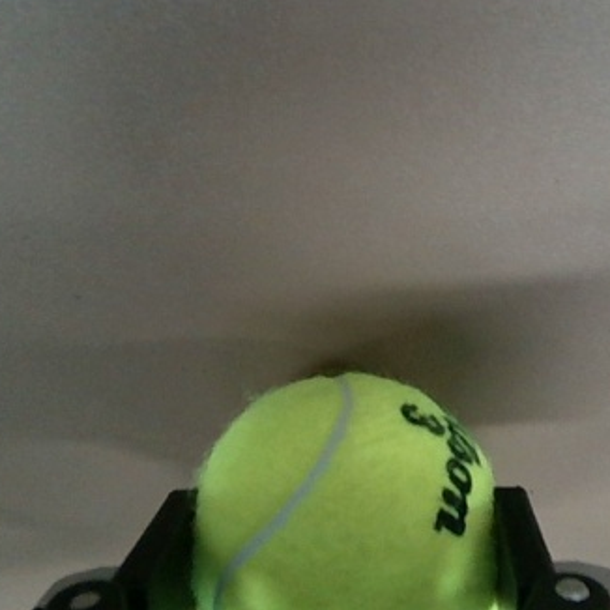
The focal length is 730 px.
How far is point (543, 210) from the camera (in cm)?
14.6
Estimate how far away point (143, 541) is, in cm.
13.2
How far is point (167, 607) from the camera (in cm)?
12.7
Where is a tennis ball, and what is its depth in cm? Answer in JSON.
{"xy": [343, 562], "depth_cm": 12.3}
